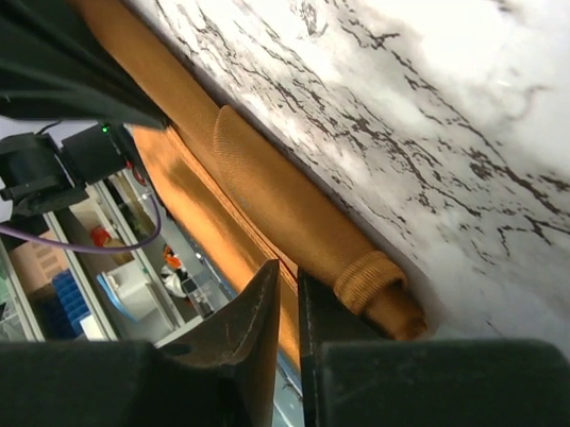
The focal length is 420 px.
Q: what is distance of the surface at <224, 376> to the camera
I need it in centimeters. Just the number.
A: 6.3
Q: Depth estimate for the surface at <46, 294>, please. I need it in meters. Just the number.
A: 2.389
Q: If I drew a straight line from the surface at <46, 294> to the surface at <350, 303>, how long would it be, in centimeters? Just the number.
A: 269.6
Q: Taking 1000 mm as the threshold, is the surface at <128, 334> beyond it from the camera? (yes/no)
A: Yes
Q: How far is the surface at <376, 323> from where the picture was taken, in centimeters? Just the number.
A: 9.5
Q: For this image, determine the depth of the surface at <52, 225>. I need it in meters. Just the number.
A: 2.354
